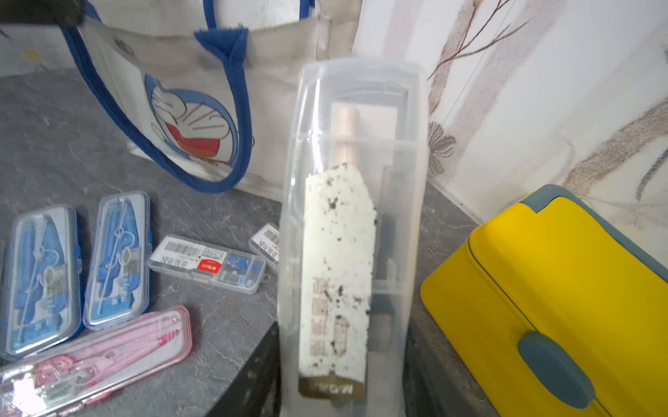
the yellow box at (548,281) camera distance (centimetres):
18
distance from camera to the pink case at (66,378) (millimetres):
203
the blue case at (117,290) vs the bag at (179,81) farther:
blue case
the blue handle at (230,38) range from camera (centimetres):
17
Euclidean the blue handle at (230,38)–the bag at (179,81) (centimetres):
6
